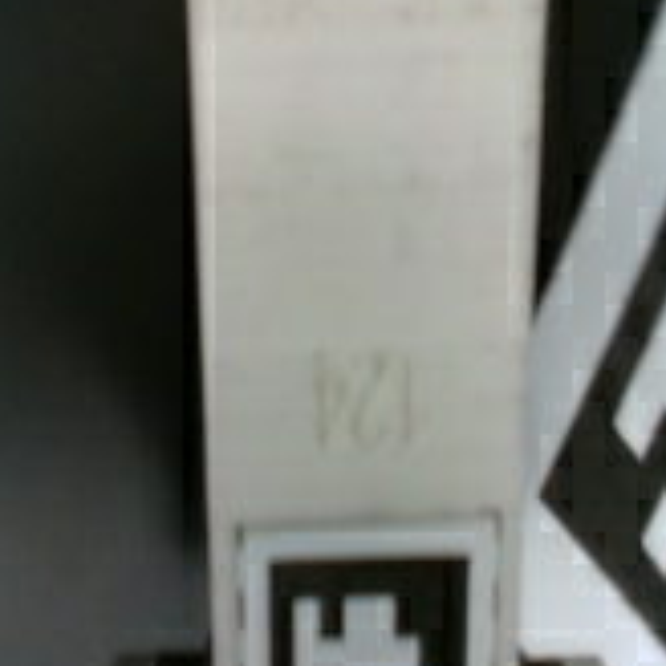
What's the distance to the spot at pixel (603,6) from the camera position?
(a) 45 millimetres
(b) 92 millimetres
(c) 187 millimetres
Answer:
(b)
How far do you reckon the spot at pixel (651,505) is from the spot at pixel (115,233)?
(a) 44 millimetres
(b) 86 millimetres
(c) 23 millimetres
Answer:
(b)
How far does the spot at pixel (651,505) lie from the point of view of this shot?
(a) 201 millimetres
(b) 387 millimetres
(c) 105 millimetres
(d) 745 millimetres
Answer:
(c)
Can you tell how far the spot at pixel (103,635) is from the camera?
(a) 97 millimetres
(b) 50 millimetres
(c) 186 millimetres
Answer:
(a)
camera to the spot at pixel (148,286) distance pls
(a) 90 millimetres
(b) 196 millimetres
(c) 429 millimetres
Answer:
(a)
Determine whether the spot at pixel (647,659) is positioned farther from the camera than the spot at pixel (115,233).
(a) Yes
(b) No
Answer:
(a)
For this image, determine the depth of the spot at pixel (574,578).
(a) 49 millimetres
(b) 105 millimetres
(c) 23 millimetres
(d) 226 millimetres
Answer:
(b)
